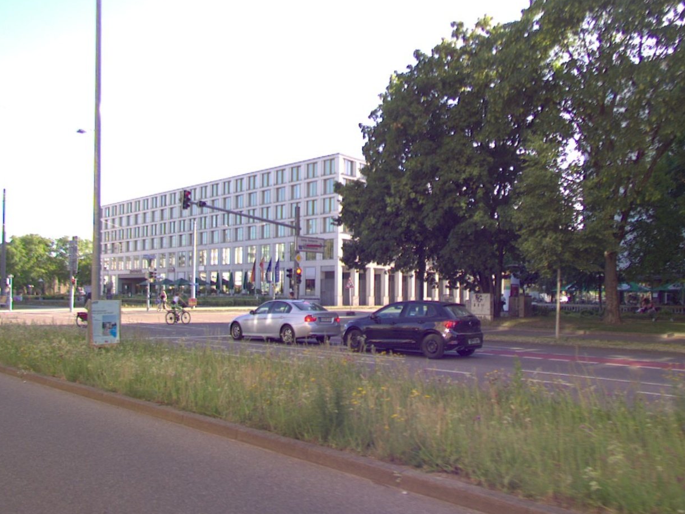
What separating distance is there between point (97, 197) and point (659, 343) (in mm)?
18099

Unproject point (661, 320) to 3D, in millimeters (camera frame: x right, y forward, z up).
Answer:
(16279, 27981, -3146)

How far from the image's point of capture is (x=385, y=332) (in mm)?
14515

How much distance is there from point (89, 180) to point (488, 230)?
18.7 metres

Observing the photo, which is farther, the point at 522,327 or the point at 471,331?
the point at 522,327

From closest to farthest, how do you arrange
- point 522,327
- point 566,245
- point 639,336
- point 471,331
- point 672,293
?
point 471,331 < point 566,245 < point 639,336 < point 522,327 < point 672,293

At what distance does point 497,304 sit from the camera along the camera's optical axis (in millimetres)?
30112

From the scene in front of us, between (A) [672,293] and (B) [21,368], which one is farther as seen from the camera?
(A) [672,293]

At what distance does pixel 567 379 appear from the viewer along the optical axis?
956 centimetres

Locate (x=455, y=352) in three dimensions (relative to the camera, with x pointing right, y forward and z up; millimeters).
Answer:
(3087, 14966, -2528)

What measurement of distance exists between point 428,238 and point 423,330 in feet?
70.9

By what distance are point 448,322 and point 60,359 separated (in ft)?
27.2

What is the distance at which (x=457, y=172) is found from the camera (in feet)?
81.2

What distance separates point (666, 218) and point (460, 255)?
12.3m

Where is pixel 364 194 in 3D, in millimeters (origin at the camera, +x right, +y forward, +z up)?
(1228, 30302, 3265)

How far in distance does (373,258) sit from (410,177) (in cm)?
797

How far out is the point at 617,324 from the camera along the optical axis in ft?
82.6

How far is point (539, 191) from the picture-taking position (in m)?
20.3

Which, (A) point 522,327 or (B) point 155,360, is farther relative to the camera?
(A) point 522,327

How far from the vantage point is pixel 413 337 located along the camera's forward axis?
1398cm

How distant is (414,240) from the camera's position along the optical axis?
33405 mm

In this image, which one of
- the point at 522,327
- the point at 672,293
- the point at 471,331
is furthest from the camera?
the point at 672,293

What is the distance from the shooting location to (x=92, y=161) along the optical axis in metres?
11.4
